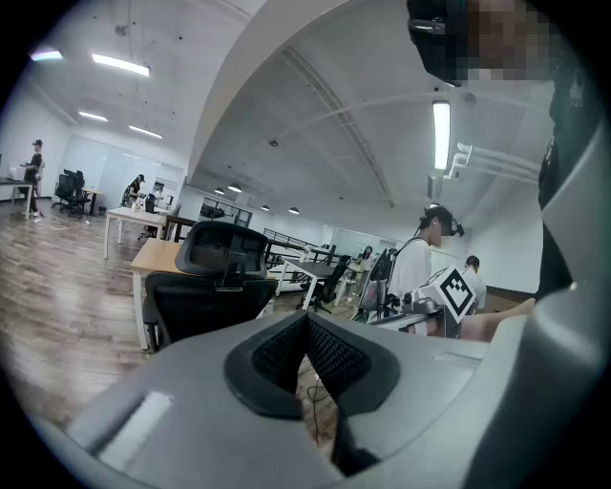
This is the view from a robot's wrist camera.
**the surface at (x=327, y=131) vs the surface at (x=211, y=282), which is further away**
The surface at (x=327, y=131)

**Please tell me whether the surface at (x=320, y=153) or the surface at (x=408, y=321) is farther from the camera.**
The surface at (x=320, y=153)

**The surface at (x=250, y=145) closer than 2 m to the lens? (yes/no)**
No

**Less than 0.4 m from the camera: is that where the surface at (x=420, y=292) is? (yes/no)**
Yes

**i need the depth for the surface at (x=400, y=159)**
~2.73 m

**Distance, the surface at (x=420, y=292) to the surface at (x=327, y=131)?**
~3.58 m

